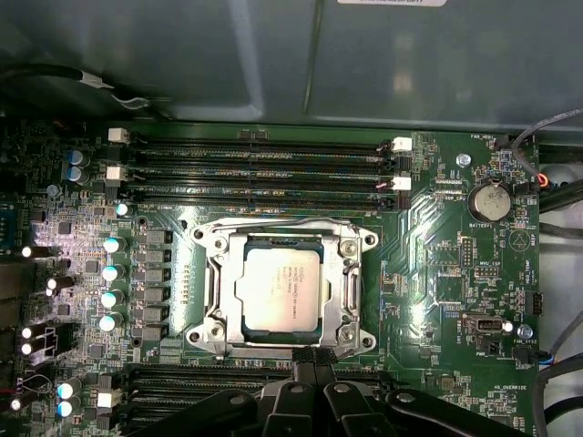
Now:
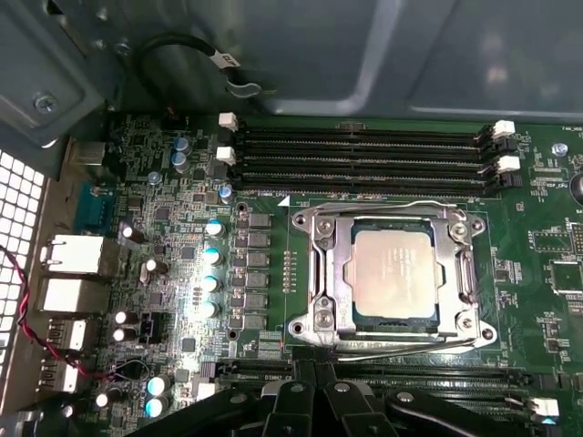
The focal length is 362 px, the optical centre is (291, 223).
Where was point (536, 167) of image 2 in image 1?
[437, 179]
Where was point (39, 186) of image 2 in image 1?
out of view
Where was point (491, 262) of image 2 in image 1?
[380, 275]
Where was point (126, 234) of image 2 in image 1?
[25, 254]
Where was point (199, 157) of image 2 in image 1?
[99, 167]
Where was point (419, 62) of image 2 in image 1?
[301, 86]
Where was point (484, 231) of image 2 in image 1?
[376, 246]
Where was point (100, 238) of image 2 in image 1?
out of view
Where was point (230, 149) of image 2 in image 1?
[119, 169]
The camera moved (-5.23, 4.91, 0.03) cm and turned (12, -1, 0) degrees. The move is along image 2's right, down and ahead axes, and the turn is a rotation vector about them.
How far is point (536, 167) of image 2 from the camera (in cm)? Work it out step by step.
In image 1: (437, 179)
Lens distortion: small
Without the rotation = (437, 179) rotated by (-12, 1, 0) degrees = (444, 255)
Parallax in x = 444 − 536 = -92 px
Pixels from centre = 444 − 291 = 153 px
Depth = (focal length × move right − pixels from centre × move ahead) ÷ parallax = (362 × (-5.23) − 153 × 0.03) ÷ (-92) = (-1893.26 − 4.59) ÷ (-92) = -1897.85 ÷ (-92) = 20.6 cm
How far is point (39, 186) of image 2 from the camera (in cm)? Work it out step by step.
In image 1: out of view, so can't triangulate
Depth by eye ≈ 15.8 cm
